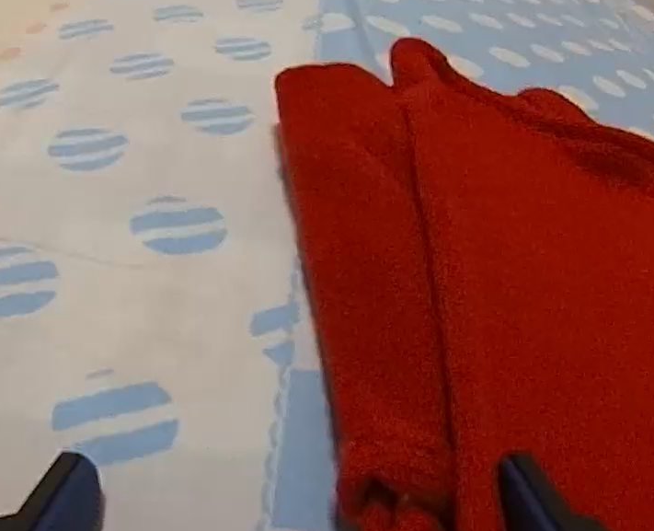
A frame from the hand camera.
When you look at this photo, can you tell me which of the two, point <632, 183> or point <276, 489>, is positioned farther away from the camera that took it? Point <632, 183>.
Estimate the camera's range to point <616, 329>. [cm] About 16.0 cm.
Need depth of point <82, 496> from the camera. [cm] About 9.6 cm.
Could you estimate how far point <486, 446> is from the camera? [cm] About 11.3 cm.
What distance is point <402, 441> from the camera at? [cm] About 11.4 cm.
Is it more than 9.2 cm from the camera to point <430, 336>? (yes/no) Yes.
